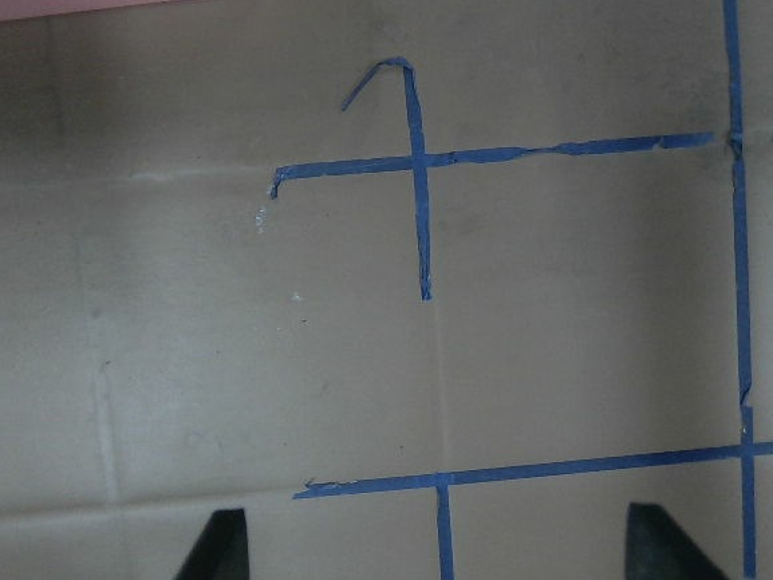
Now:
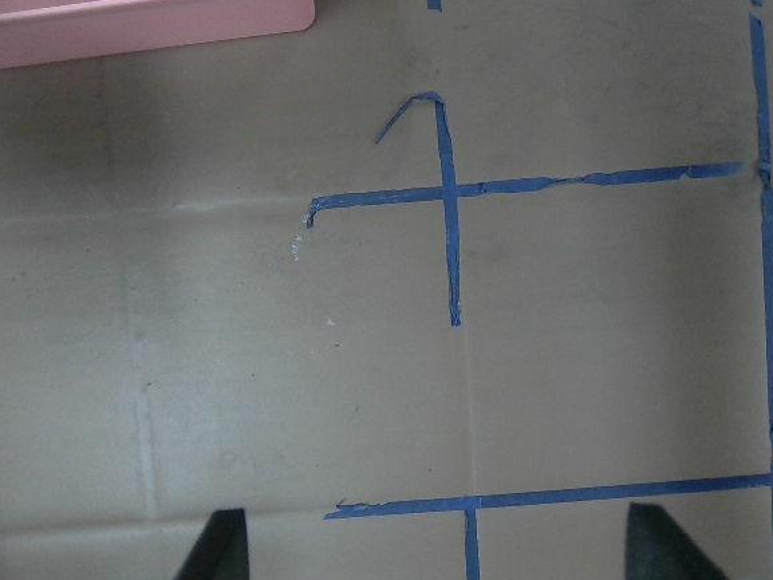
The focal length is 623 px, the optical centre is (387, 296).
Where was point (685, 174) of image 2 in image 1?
[657, 145]
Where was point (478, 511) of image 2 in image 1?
[450, 487]
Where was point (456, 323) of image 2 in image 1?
[426, 297]
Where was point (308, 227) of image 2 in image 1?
[273, 197]
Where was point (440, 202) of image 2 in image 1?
[409, 172]
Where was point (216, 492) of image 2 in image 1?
[181, 473]
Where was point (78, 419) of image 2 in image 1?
[32, 401]
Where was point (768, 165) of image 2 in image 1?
[739, 135]
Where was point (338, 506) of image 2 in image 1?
[307, 486]
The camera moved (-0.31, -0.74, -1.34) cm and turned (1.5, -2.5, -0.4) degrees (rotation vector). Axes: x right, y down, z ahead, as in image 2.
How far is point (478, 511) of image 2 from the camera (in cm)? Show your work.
In image 1: (450, 487)
Lens distortion: small
Without the rotation = (450, 487) rotated by (-1.5, 2.5, 0.4) degrees = (477, 507)
Shift in y = 507 − 511 = -4 px, too small to triangulate
Depth ≈ 48.7 cm
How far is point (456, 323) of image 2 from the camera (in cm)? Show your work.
In image 1: (426, 297)
Lens distortion: small
Without the rotation = (426, 297) rotated by (-1.5, 2.5, 0.4) degrees = (453, 314)
Shift in y = 314 − 323 = -9 px, too small to triangulate
Depth ≈ 47.8 cm
